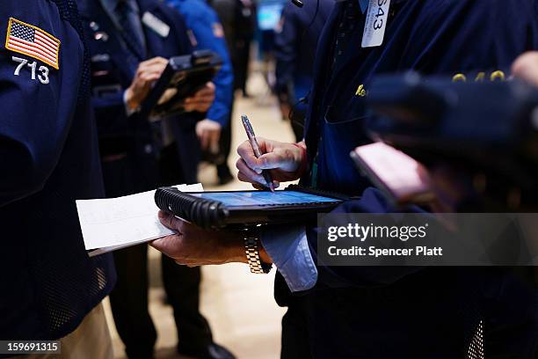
Let me know the depth of the white paper.
48.2 inches
Camera-to-tablet computer @ [246, 207] range?
41.9 inches
Quick one: depth of the surface at [373, 300]?
46.5 inches
Which is farther away in this picture, the surface at [401, 164] or the tablet screen @ [265, 198]?
the tablet screen @ [265, 198]
Quick one: depth of the silver pen?
50.8 inches
What distance is the surface at [427, 285] from the camera at?
45.8 inches
